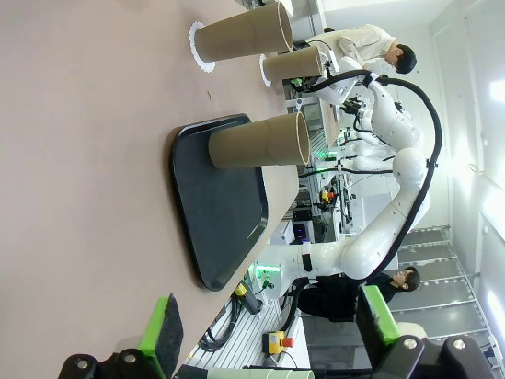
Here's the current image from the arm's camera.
How wide should I open the fingers to get around the cups?
=> 71mm
Where along the depth axis is the cups, counting from the camera?
=> 514mm
How long is the cups, measured along its longest visible side?
=> 172mm
